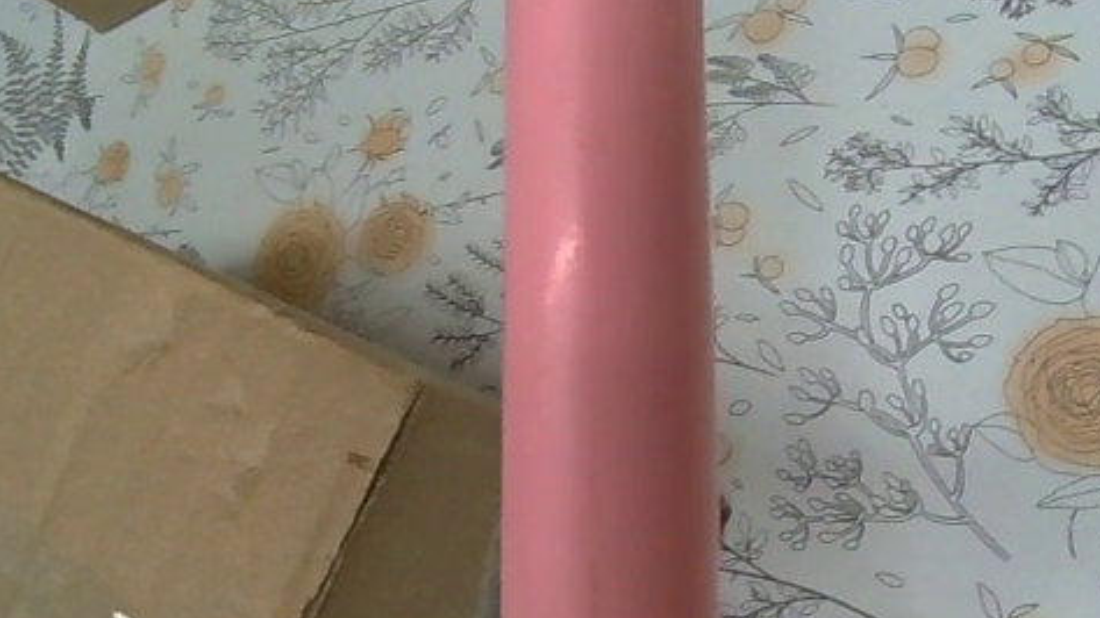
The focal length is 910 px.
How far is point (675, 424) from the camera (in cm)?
5.1
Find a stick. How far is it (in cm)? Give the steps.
Position in the image: (610, 372)
Opposite edges: (505, 420), (712, 420)
Apparent size = 712 − 505 = 207 px
True size ≈ 1.2 cm
Distance from the camera = focal length × true size / apparent size = 910 × 1.2 / 207 = 5.3 cm
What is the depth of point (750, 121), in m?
0.27
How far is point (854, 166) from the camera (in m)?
0.26
